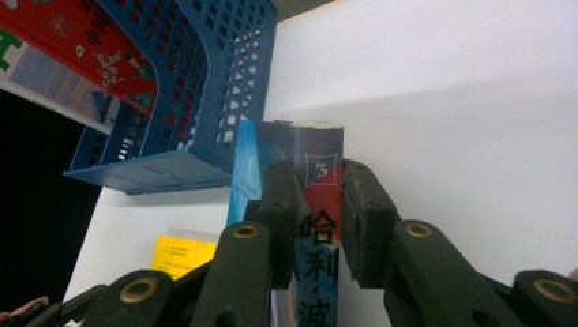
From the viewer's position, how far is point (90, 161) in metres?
0.420

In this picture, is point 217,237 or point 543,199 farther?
point 217,237

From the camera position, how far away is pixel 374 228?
7.5 centimetres

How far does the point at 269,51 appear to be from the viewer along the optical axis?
386 mm

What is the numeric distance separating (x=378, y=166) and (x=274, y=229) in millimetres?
204

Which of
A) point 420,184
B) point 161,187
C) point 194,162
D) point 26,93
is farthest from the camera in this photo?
point 161,187

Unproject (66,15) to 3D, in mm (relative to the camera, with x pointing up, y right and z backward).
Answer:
(142, -213, -282)

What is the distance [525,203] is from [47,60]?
0.465 metres

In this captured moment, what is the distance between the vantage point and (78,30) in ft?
0.954

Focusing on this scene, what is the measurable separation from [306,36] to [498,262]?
30.8 cm

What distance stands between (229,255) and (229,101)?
0.885 feet

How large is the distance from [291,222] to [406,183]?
193 millimetres

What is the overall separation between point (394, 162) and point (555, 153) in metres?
0.106

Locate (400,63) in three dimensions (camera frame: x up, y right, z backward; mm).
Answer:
(97, 108, -285)

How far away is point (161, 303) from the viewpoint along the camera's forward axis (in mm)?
53

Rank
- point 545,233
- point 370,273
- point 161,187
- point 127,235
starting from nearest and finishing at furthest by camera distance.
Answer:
1. point 370,273
2. point 545,233
3. point 161,187
4. point 127,235

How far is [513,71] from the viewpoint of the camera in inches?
9.05

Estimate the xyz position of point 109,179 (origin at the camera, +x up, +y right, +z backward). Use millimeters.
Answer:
(-20, -229, -378)

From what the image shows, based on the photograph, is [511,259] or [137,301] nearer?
[137,301]

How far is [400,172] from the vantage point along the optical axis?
250mm

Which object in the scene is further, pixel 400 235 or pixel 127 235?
pixel 127 235

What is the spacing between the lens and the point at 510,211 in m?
0.201

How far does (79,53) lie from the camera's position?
0.964 ft
